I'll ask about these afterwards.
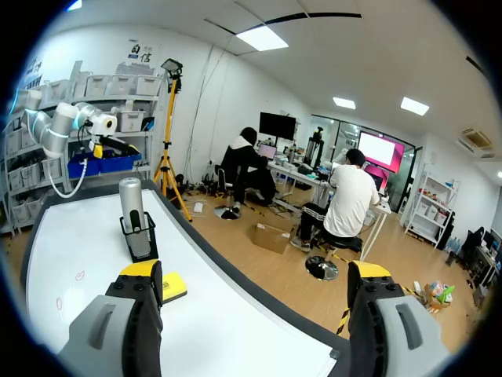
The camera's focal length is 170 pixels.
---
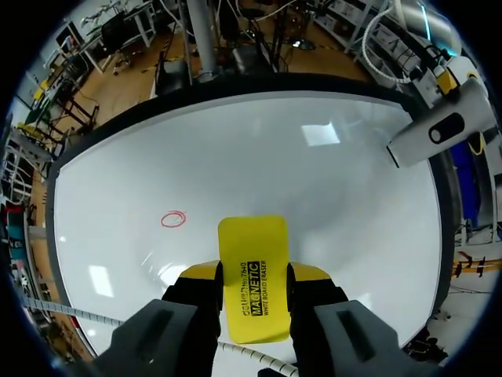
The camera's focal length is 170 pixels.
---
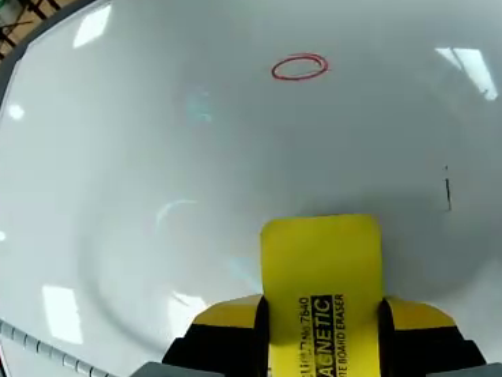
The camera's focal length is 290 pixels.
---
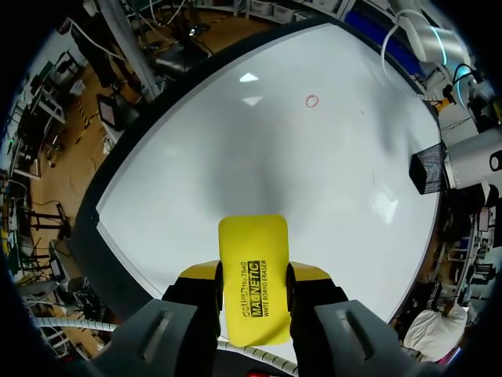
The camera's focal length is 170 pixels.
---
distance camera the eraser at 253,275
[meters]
~0.09 m
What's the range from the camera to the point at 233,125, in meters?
~0.21 m
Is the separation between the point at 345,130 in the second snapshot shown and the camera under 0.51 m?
yes
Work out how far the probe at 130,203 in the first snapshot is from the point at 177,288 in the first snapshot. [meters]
~0.19 m
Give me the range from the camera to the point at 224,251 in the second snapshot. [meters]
~0.10 m
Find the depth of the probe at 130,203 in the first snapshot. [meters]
~0.26 m
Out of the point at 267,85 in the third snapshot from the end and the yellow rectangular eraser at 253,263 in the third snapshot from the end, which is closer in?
the yellow rectangular eraser at 253,263 in the third snapshot from the end
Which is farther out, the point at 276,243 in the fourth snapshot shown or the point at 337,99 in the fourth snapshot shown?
the point at 337,99 in the fourth snapshot shown
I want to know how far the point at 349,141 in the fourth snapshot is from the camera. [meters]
~0.22 m
